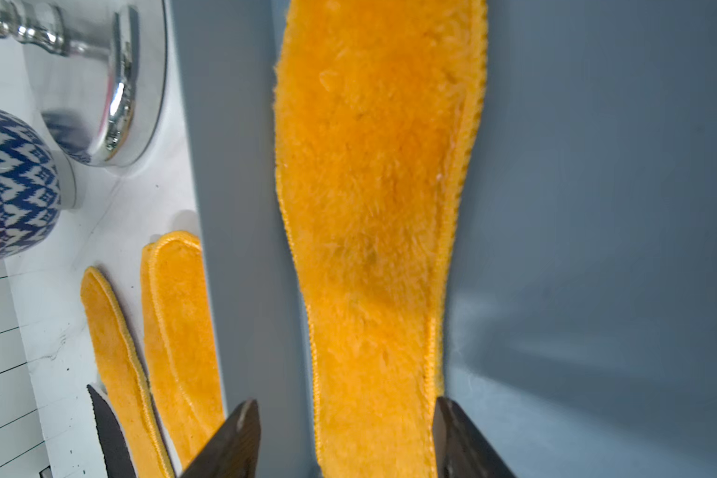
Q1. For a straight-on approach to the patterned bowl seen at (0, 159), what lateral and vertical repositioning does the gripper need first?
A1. Just 237 millimeters left and 38 millimeters up.

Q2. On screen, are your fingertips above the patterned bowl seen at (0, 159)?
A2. No.

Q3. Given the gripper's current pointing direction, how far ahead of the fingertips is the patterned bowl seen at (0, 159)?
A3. It's 149 millimeters.

